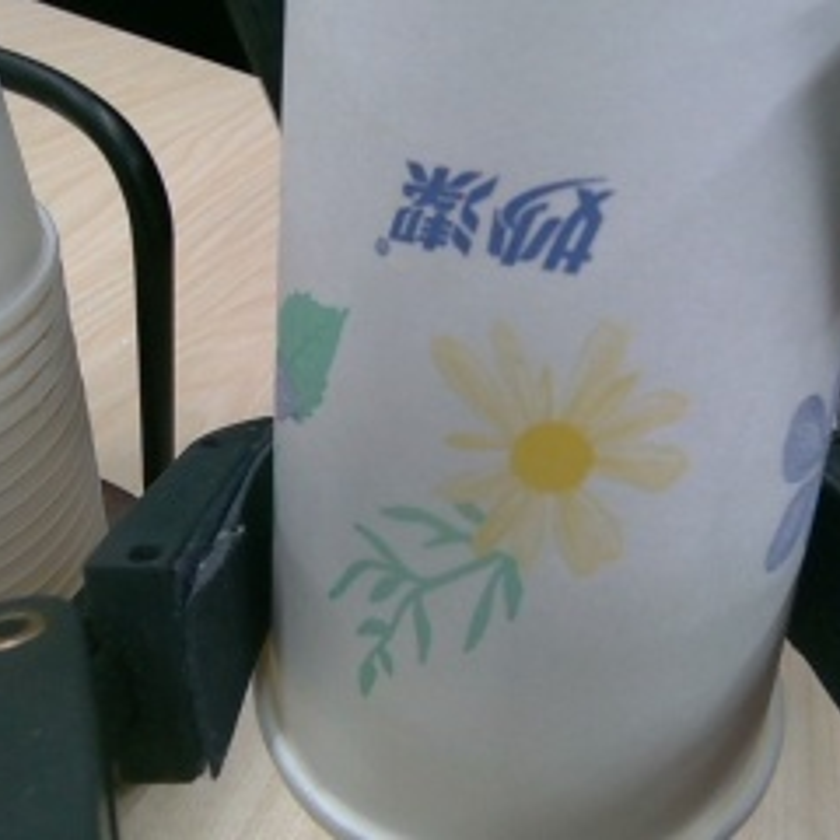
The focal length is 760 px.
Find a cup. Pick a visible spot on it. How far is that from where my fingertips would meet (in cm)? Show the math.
Where the fingertips would meet: at (509, 470), depth ≈ 11.4 cm
Cup: at (586, 169), depth ≈ 5.0 cm
Forward = object depth − fingertip depth = 5.0 − 11.4 = -6.4 cm
Right of the fingertips ≈ 0.0 cm
Down from the fingertips ≈ -2.4 cm
Total distance = √(forward² + right² + down²) = √((-6.4)² + 0.0² + (-2.4)²) = 6.8 cm
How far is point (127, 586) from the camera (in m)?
0.064
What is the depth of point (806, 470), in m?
0.063
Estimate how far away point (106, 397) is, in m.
0.257
